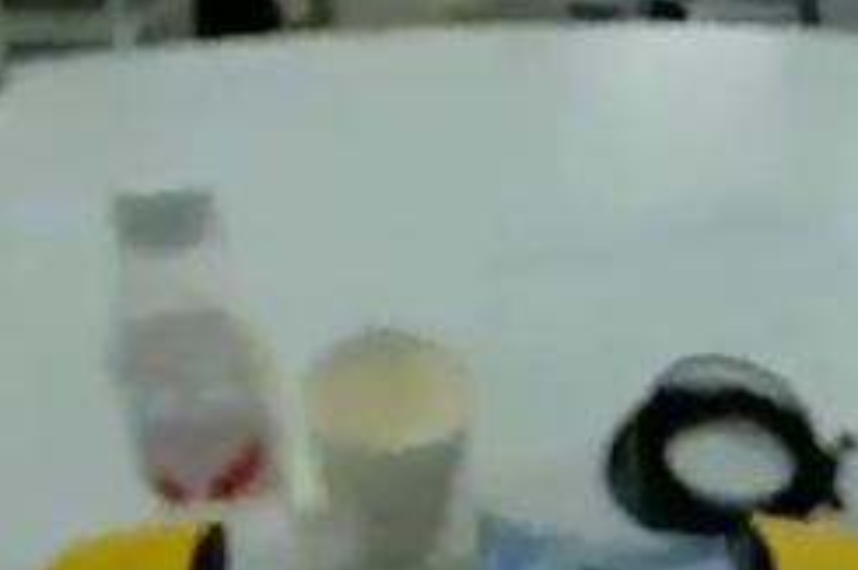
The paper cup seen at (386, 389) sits 27.6 centimeters from the camera.
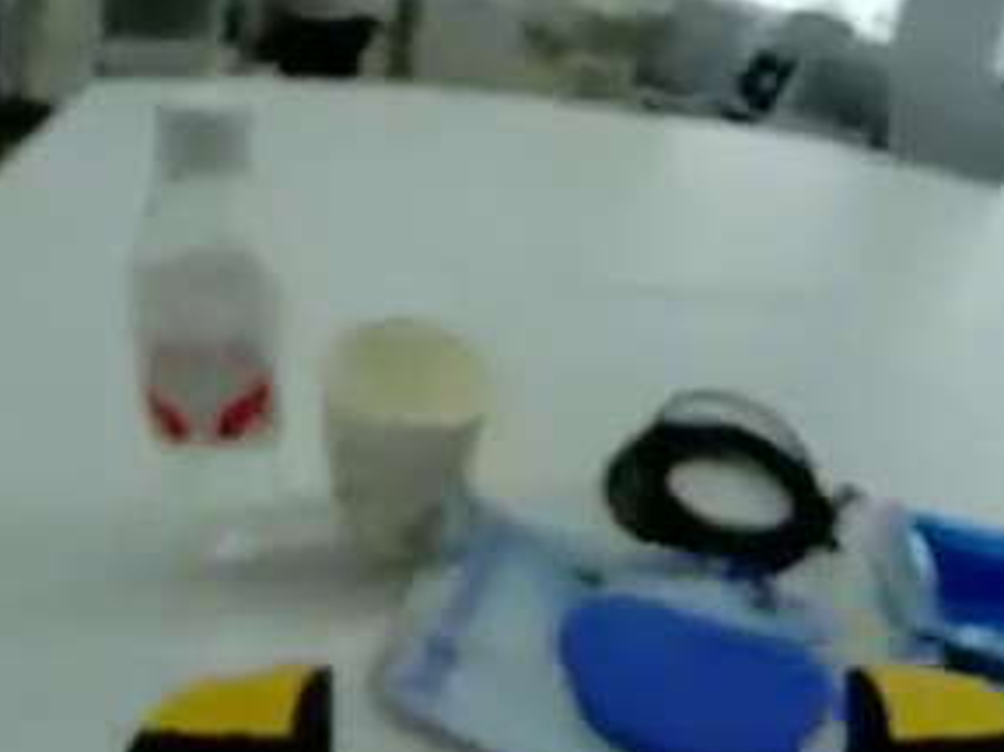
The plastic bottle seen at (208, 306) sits 21.0 centimeters from the camera.
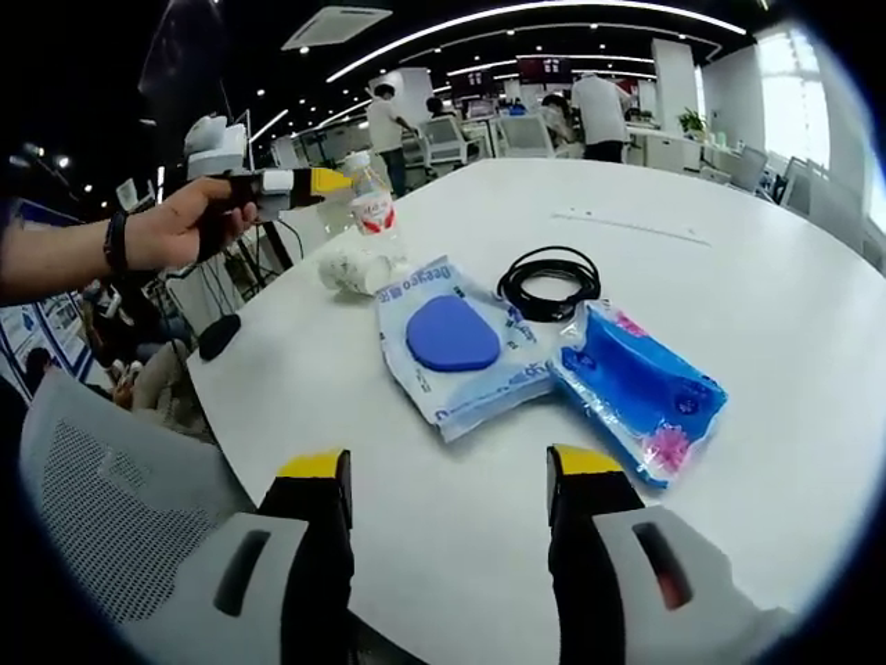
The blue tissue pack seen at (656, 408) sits 15.4 centimeters from the camera.
